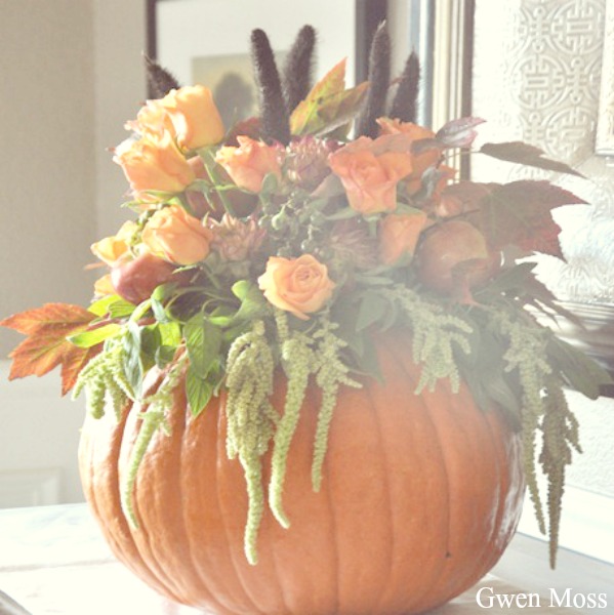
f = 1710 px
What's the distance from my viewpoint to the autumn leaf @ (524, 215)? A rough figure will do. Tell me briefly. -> The camera is 4 ft from the autumn leaf @ (524, 215).
